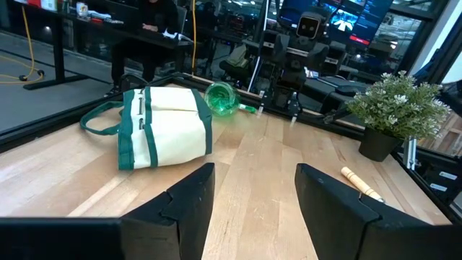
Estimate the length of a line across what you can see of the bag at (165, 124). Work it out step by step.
Real span ≈ 18.7 cm
Endpoints: (98, 134), (210, 118)
Apparent span = √((210 − 98)² + (134 − 118)²) = 113 px
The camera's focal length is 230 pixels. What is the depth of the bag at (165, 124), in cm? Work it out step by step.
Distance from the camera = focal length × real span ÷ apparent span = 230 × 18.7 ÷ 113 = 38.1 cm
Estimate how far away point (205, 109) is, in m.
0.427
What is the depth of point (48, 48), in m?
3.719
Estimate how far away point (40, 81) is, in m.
2.595
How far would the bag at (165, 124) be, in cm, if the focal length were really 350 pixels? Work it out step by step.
Distance from the camera = focal length × real span ÷ apparent span = 350 × 18.7 ÷ 113 = 57.9 cm
